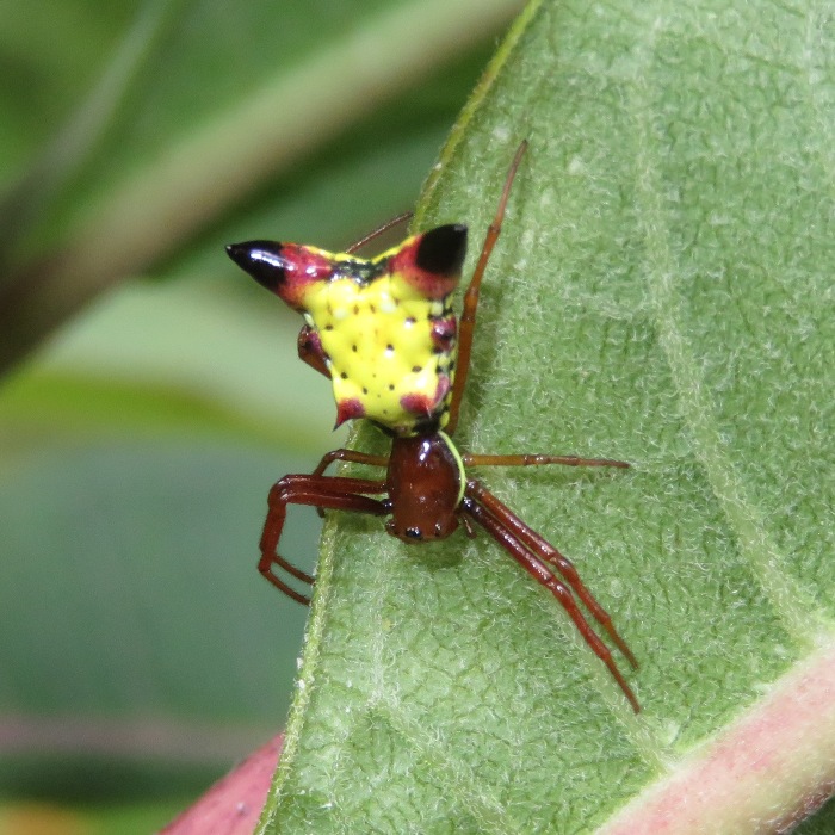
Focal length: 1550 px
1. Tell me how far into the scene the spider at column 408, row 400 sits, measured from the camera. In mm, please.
around 38mm
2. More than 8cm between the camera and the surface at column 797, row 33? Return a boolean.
false
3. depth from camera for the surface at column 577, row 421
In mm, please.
around 36mm
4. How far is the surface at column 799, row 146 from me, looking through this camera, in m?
around 0.034m
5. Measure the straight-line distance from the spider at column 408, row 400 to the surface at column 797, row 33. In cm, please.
around 1.3cm
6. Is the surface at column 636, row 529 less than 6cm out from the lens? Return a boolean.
true
